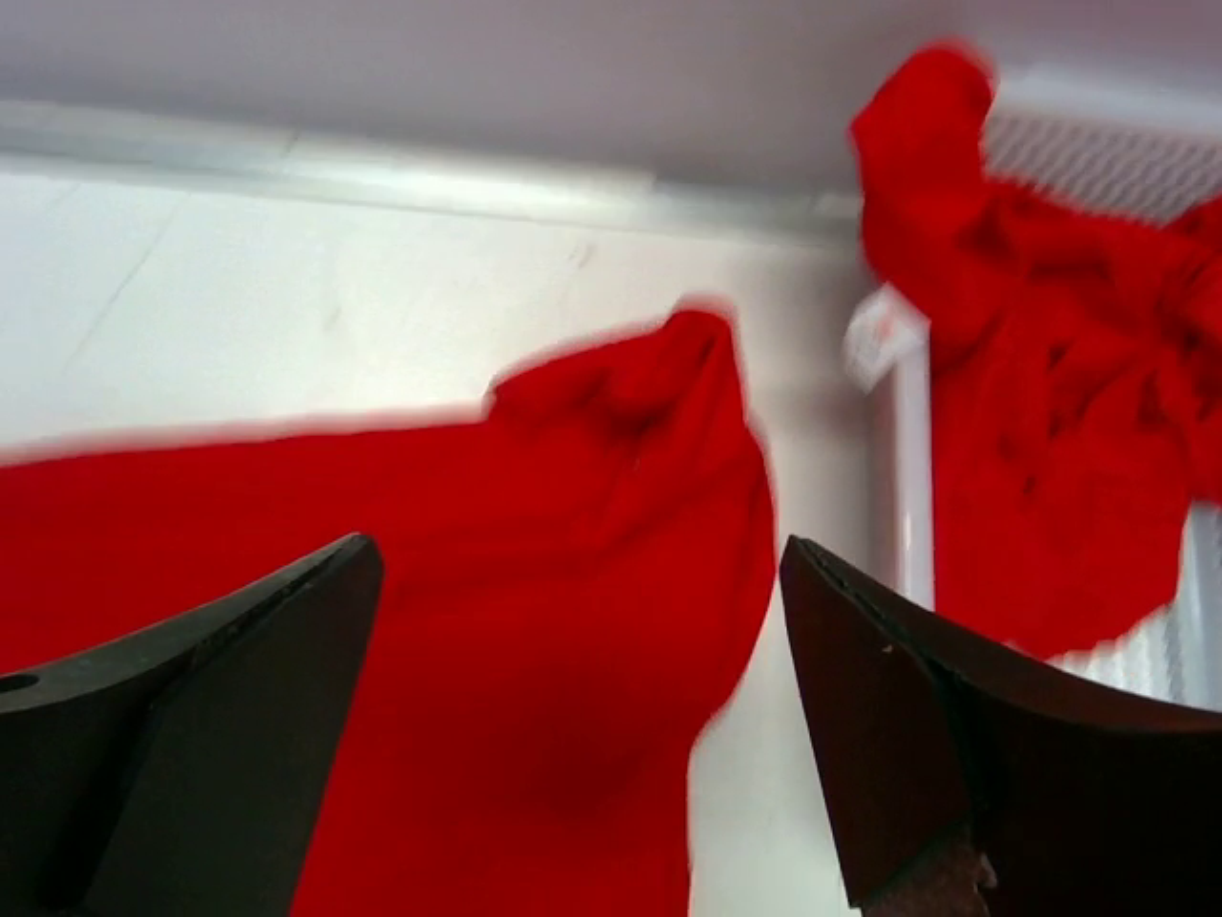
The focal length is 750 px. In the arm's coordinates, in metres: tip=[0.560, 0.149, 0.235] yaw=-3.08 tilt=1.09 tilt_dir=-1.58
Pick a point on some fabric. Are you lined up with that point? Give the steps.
Fabric: pixel (575, 539)
Going straight down, the gripper lands at: (539, 591)
Error right in the image ≈ 0.017 m
Error up in the image ≈ 0.024 m
Image right, in the arm's axes = (cos(yaw), sin(yaw)) = (cos(-3.08), sin(-3.08)) = (-0.998, -0.062)
Image up, in the arm's axes = (-sin(yaw), cos(yaw)) = (0.062, -0.998)
Move = error right * image right + error up * image up = 0.017 * (-0.998, -0.062) + 0.024 * (0.062, -0.998) = (-0.015, -0.025) m
New position = tip + move = (0.560, 0.149) + (-0.015, -0.025) = (0.545, 0.124) m
Length of the move = sqrt((-0.015)^2 + (-0.025)^2) = 0.029 m
Lined up (within 0.02 m)? 0.029 >= 0.02, so no
